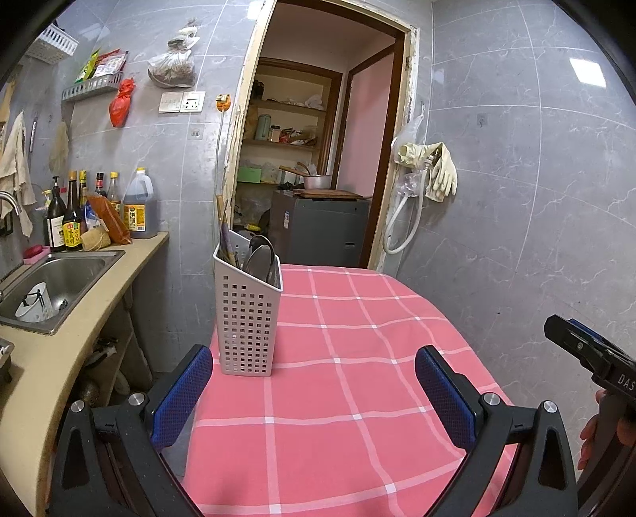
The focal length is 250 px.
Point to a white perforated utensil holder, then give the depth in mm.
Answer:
[247, 318], 268 mm

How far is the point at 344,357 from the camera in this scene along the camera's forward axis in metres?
0.37

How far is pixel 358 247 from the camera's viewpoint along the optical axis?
1.56 m

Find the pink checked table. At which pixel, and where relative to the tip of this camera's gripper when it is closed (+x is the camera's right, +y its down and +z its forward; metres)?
(350, 382), offset (0.051, 0.111, 0.186)

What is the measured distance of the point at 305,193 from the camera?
1360 mm

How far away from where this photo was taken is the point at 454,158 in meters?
0.81

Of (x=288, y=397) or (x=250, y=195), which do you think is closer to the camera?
(x=288, y=397)

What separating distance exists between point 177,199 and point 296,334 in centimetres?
71.1

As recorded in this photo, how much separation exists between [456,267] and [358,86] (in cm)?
168.1

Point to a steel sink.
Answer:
[55, 286]

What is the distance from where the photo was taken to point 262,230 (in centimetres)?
191.8

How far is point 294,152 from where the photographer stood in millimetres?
2070

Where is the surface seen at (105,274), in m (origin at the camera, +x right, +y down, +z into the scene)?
(-0.514, -0.006, 0.438)

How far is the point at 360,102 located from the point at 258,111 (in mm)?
914

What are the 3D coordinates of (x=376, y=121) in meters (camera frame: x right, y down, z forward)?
(0.421, -1.051, 1.379)

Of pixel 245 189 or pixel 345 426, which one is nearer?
pixel 345 426

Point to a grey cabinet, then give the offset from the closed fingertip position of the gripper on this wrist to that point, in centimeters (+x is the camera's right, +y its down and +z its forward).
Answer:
(322, 231), offset (5.0, -30.4, 129.1)

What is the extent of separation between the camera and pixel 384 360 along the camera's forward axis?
371mm

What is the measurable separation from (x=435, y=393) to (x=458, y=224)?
946mm

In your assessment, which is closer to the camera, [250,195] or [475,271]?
[475,271]

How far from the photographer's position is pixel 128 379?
86.3cm
